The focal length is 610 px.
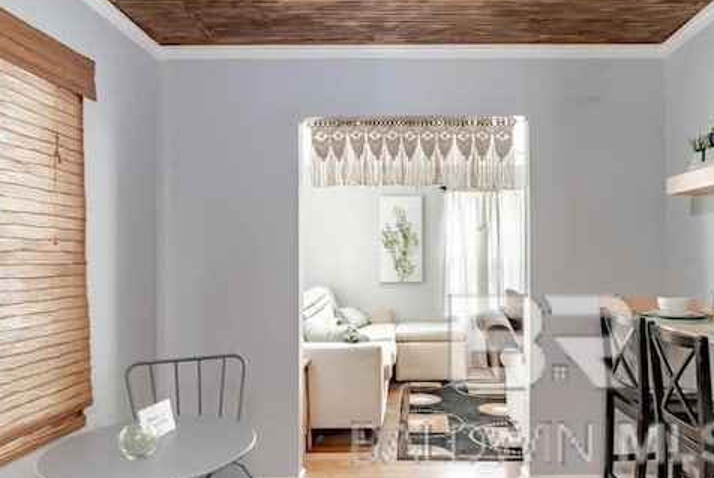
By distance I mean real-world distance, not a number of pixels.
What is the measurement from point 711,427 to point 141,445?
1.90m

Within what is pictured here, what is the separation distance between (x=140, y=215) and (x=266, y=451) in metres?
1.44

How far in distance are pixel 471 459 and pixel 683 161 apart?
2150 mm

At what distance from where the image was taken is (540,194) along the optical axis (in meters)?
3.35

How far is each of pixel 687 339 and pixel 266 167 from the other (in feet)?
7.47

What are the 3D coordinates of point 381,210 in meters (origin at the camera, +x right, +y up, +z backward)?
(0.29, 0.33, -7.18)

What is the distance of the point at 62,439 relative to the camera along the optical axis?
244cm

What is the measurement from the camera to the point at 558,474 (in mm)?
3303

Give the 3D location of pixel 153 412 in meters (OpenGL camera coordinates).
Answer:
(-0.70, -0.61, -2.17)

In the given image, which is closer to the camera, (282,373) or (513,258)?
(282,373)

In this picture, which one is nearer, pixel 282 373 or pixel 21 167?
pixel 21 167

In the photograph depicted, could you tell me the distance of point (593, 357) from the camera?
10.9ft

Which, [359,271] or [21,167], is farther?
[359,271]

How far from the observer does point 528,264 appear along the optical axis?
337 centimetres

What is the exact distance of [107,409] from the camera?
284 cm

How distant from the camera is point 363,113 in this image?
11.2 feet

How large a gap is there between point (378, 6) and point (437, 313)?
186 inches

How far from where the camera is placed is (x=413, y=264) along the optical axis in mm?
7119

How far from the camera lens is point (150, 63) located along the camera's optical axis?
3.37 metres

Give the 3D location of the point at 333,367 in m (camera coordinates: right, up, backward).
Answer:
(-0.16, -0.90, -4.30)

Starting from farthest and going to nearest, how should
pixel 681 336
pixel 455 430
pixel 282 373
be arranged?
pixel 455 430
pixel 282 373
pixel 681 336

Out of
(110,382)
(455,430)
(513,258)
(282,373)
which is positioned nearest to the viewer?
(110,382)

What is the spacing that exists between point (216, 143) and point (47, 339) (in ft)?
4.84
